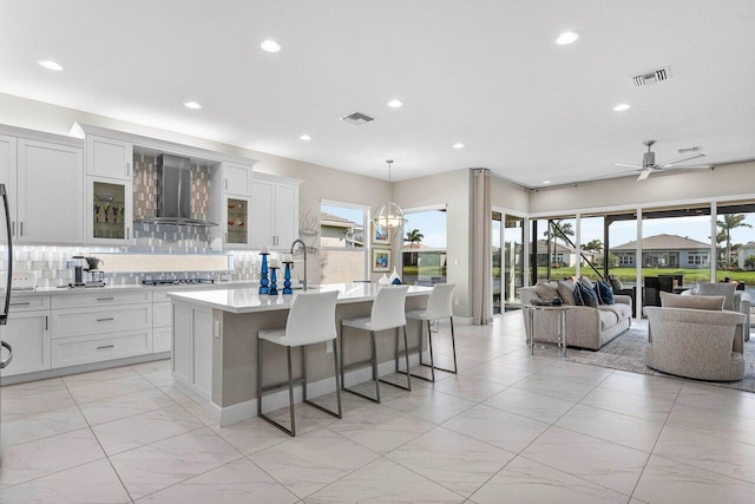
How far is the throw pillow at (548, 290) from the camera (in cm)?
552.3
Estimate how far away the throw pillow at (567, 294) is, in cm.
550.0
